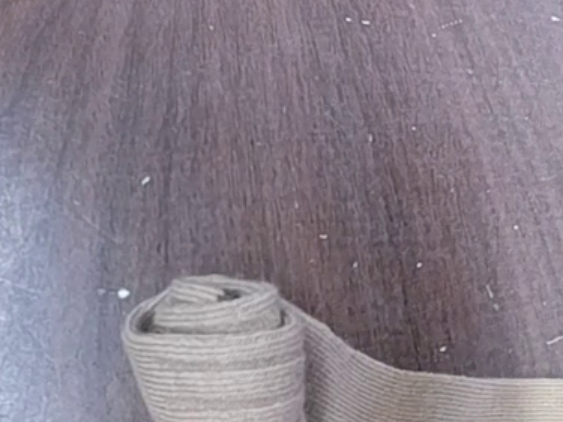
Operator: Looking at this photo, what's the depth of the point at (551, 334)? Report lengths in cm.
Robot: 13.0 cm
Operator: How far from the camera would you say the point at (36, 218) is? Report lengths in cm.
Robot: 11.3 cm
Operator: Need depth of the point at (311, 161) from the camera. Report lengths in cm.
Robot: 13.3 cm
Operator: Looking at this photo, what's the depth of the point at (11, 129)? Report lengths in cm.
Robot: 11.9 cm
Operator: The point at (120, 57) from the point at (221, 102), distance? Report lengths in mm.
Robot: 32 mm
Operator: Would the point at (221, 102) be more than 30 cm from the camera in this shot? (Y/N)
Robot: N
